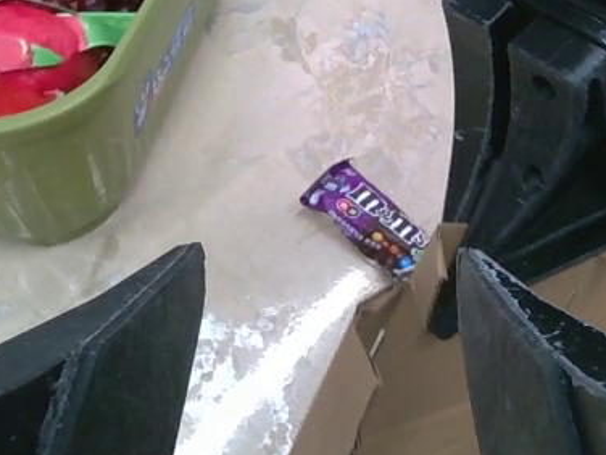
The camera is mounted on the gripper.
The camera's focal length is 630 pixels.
Sideways move to line up with the small purple packet at (365,215), please. Measure in millimeters. right: 11
Estimate the left/right move needed to align the gripper with the thin cardboard at (365,417). Measure in millimeters. right: 9
How far is it, along the gripper's heading, from the fingertips to the small purple packet at (365,215) (millimeters)? Just the number. 202
